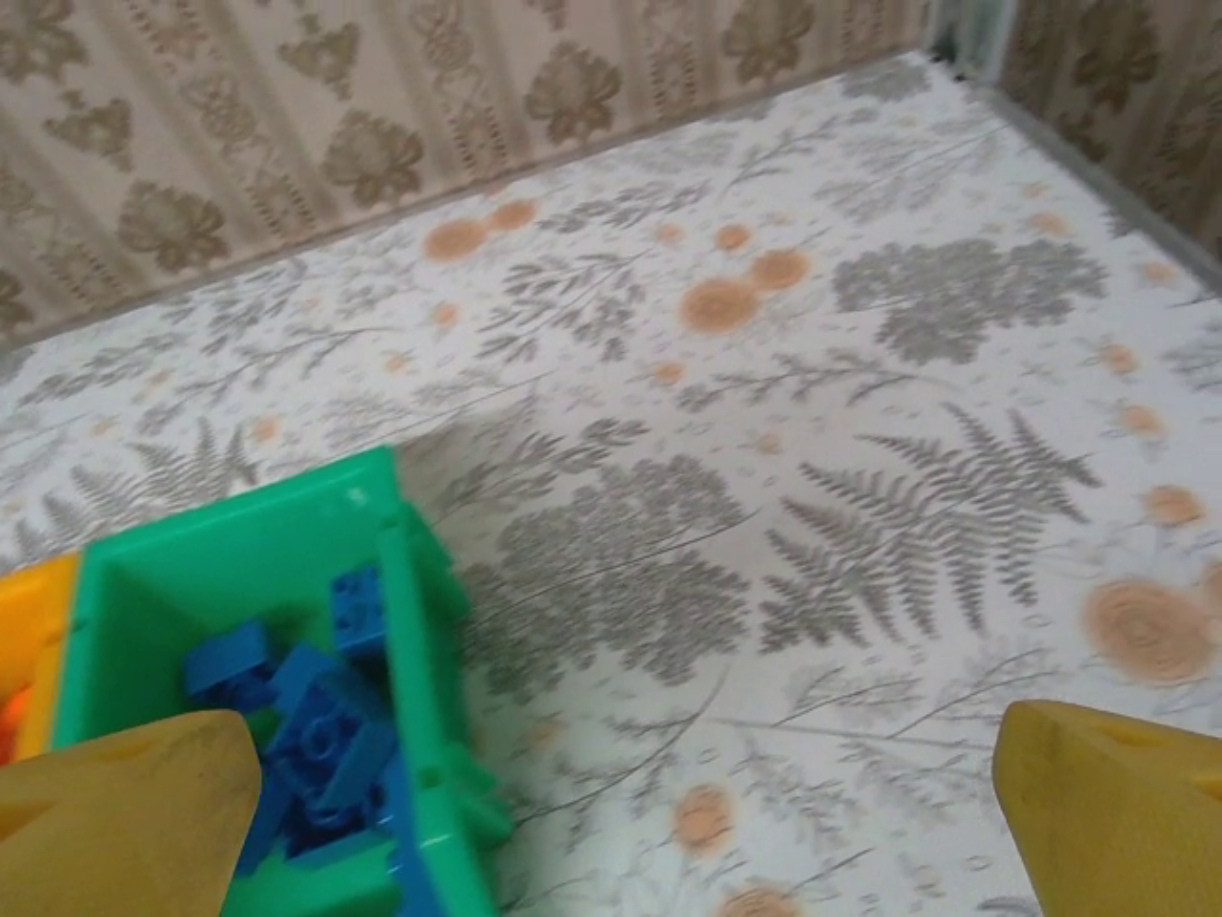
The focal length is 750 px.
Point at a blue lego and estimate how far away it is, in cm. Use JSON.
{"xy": [226, 669], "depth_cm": 28.3}
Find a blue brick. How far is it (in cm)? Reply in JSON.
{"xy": [329, 749], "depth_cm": 24.1}
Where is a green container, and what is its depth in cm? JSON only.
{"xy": [167, 583], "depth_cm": 28.3}
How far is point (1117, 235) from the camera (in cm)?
38.0
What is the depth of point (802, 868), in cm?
24.4
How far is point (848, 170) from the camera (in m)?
0.446
